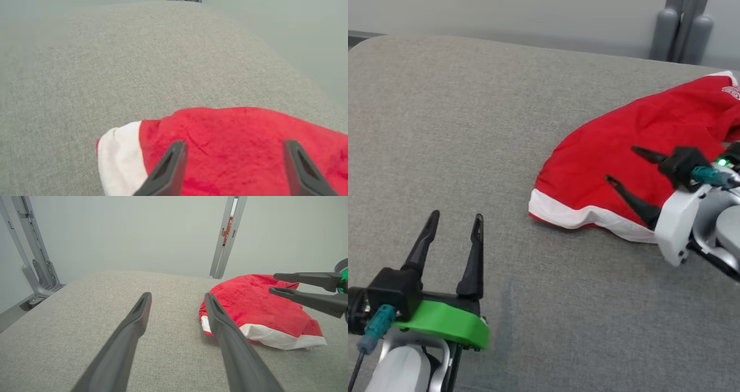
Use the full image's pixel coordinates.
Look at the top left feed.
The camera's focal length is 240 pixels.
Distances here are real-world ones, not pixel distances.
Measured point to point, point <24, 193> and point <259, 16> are eighty centimetres apart.
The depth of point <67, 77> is thirty-one centimetres.
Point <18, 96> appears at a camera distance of twenty-nine centimetres.
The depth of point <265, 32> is seventy-nine centimetres.
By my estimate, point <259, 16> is eighty-one centimetres from the camera.
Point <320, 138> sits seventeen centimetres from the camera.
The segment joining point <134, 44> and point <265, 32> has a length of fifty-seven centimetres.
